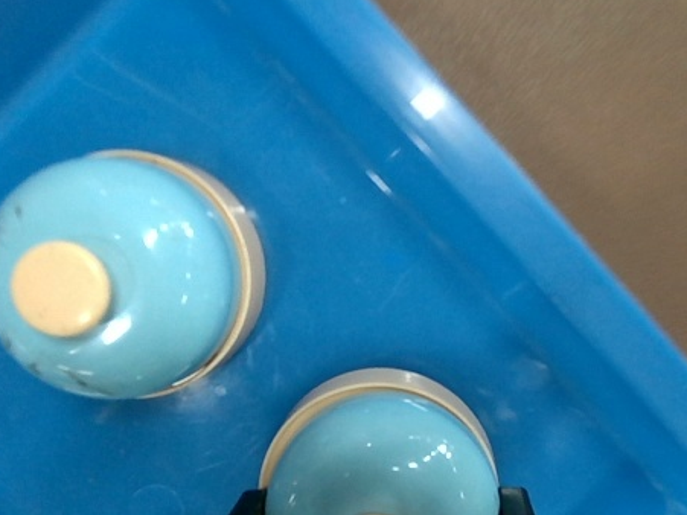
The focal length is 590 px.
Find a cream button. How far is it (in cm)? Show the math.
Location: (58, 282)
Edge pixels: (11, 288), (110, 288)
Span in the image = 110 − 11 = 99 px
Physical span ≈ 1.9 cm
Depth = focal length × physical span / span in the image = 590 × 1.9 / 99 = 11.3 cm
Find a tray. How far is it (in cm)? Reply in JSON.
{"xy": [227, 54], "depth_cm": 15.6}
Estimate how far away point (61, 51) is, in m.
0.15
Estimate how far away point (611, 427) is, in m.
0.17
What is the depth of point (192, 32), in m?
0.15
